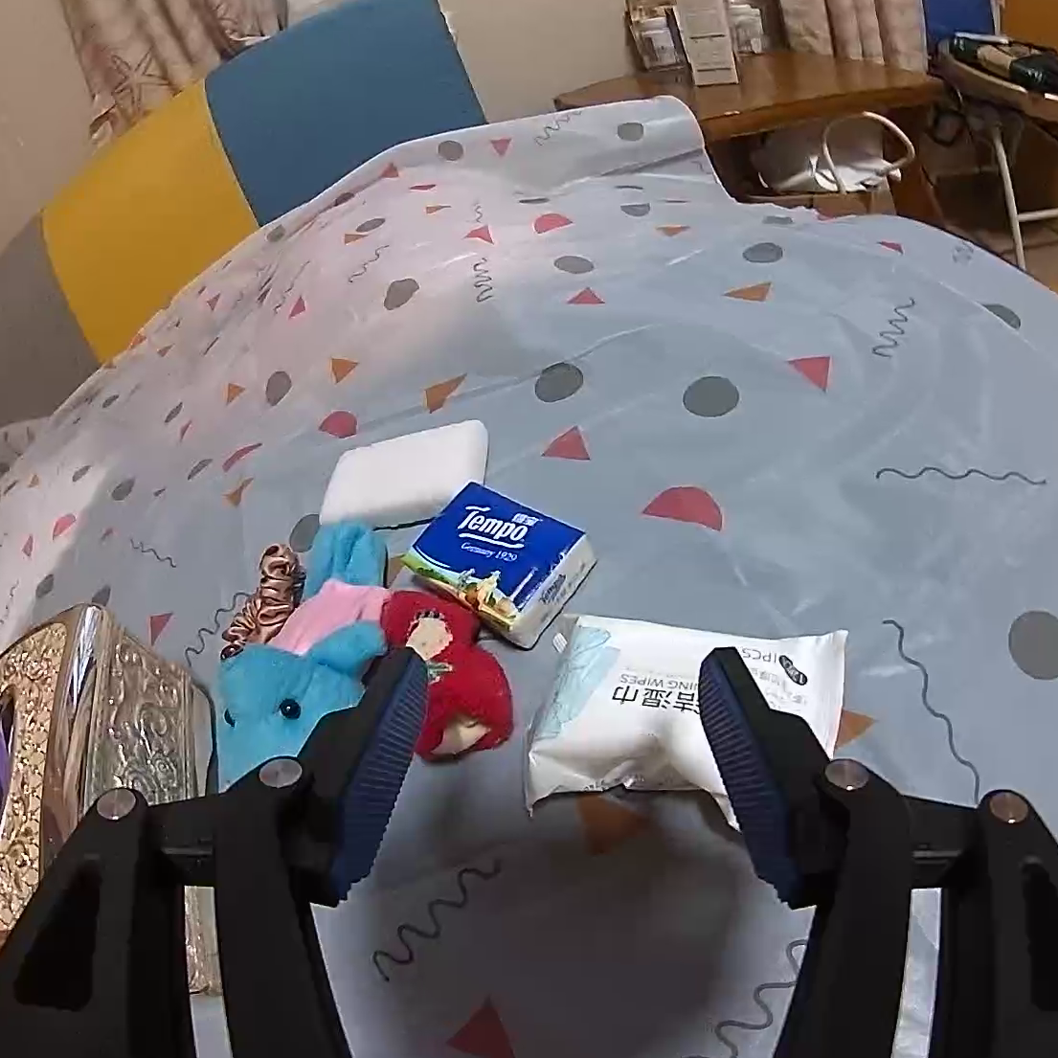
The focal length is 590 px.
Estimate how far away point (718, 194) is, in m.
0.606
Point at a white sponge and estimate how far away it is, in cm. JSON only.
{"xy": [408, 469], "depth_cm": 32.7}
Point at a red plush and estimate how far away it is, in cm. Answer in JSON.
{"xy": [461, 675], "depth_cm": 20.5}
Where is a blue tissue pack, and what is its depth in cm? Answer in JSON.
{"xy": [504, 560], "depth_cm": 25.4}
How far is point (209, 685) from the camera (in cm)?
28.7
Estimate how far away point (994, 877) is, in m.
0.048
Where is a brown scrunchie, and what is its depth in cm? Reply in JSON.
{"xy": [269, 589], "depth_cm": 27.5}
